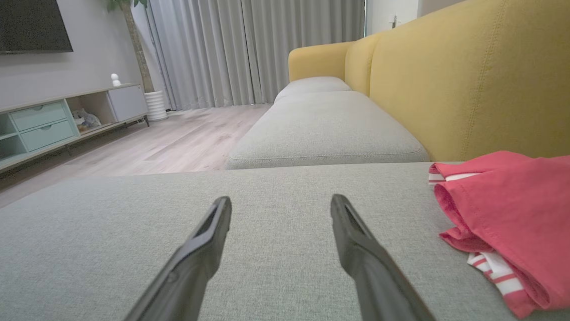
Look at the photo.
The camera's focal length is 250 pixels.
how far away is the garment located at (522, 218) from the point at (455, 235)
0.055 metres
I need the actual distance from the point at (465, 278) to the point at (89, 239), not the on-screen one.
0.416 metres
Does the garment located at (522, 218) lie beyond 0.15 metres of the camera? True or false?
true
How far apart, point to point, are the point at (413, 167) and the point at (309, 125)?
0.398 metres
